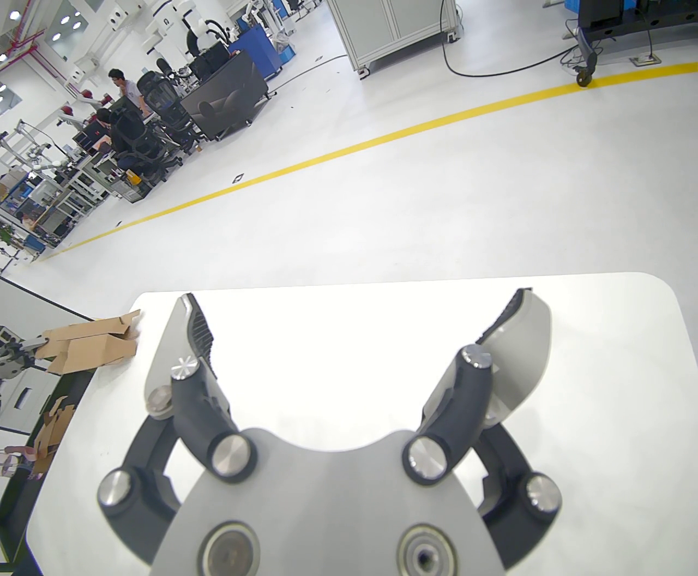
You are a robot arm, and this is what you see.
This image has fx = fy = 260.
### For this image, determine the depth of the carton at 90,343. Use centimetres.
54.9 centimeters.

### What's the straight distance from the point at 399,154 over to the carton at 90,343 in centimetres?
160.8 centimeters.

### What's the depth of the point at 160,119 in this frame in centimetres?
311.7 centimeters.

